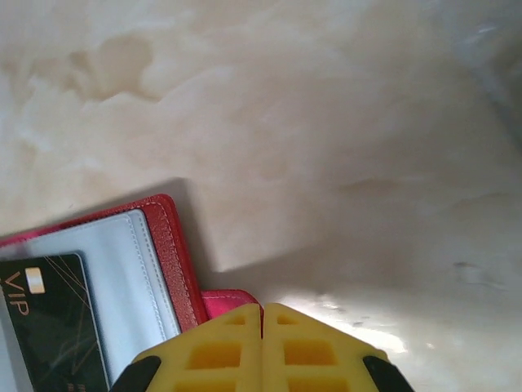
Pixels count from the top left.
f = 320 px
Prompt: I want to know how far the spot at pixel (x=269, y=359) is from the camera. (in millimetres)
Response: 63

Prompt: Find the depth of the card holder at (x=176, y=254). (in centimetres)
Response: 12.7

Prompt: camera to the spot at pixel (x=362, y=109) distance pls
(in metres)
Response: 0.115

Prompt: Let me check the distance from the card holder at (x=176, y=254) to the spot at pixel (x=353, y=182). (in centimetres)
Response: 7.4

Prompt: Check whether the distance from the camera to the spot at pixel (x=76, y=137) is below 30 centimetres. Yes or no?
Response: yes

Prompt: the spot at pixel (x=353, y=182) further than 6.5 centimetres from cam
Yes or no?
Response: yes

